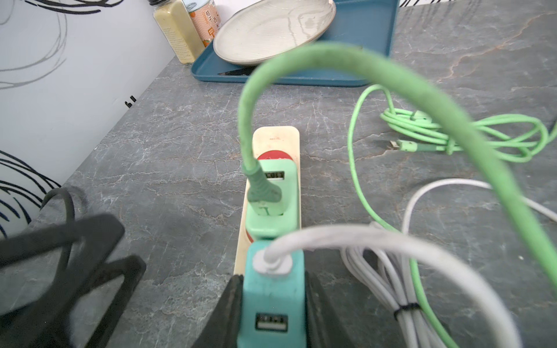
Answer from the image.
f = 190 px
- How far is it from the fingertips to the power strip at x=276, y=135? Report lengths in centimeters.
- 12.3 cm
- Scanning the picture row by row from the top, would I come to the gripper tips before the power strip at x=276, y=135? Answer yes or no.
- No
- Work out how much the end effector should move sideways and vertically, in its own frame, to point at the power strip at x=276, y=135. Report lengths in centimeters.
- 0.1 cm to the right and 3.5 cm up
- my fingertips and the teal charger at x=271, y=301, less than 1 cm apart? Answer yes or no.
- No
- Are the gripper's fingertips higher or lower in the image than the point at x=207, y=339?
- Higher
